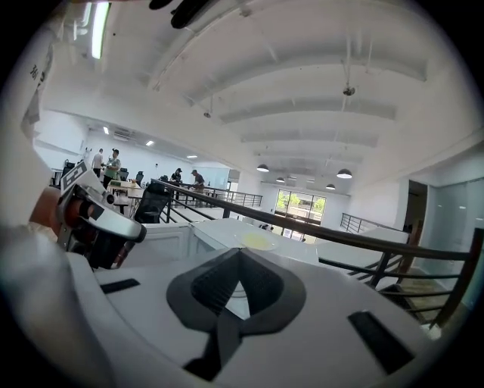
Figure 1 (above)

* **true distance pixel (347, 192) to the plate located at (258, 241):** 754 cm.
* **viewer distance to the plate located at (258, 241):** 36 cm.
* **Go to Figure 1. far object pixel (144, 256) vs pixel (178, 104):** Pixel (178, 104).
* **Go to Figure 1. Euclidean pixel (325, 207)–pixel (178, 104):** 806 cm.
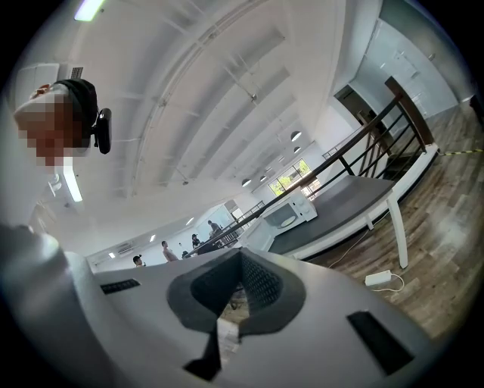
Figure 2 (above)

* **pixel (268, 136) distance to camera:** 540 cm.
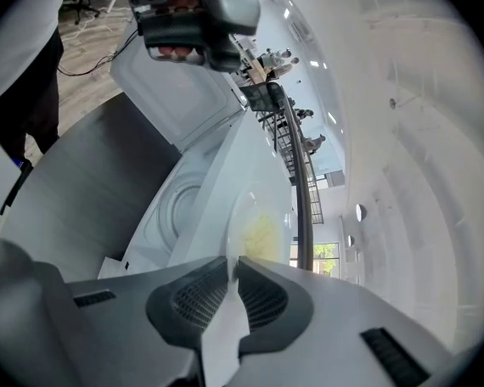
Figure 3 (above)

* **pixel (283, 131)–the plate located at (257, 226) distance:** 485 cm.
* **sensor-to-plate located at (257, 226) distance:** 17 cm.
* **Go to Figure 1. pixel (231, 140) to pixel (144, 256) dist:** 537 cm.
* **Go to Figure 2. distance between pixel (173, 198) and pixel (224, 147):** 289 cm.
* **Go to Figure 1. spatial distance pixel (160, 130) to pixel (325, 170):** 754 cm.
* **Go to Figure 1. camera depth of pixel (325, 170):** 540 cm.
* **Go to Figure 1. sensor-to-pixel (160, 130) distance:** 276 cm.
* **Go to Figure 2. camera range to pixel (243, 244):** 77 cm.
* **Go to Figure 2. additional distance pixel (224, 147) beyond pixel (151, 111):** 297 cm.
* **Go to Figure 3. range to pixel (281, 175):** 32 cm.
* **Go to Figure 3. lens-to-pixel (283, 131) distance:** 424 cm.
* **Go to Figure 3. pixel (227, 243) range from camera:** 13 cm.
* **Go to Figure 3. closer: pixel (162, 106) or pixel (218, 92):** Pixel (218, 92).
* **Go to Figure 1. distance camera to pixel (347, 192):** 504 cm.
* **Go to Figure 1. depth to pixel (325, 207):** 554 cm.
